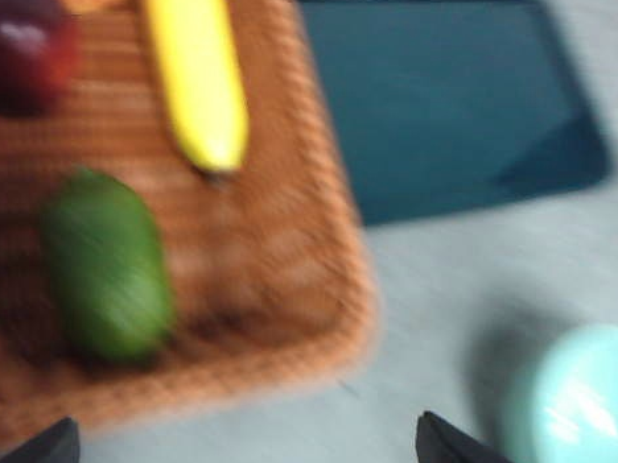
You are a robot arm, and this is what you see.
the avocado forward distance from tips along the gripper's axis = 4.8 inches
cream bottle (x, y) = Cream bottle not found
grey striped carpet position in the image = Can't see any grey striped carpet
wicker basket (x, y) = (333, 302)
